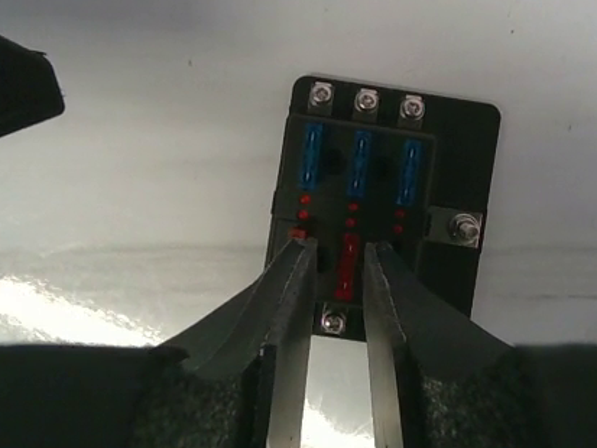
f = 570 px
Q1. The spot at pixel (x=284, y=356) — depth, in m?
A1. Roughly 0.087 meters from the viewpoint.

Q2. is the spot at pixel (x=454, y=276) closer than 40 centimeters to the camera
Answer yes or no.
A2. yes

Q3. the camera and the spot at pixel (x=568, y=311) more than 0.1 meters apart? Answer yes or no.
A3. yes

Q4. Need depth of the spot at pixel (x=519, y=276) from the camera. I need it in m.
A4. I'd say 0.190 meters.

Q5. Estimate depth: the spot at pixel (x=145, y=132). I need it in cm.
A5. 19.6 centimeters, roughly.

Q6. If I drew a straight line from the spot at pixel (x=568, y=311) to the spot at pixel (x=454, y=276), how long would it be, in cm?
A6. approx 4.3 centimeters

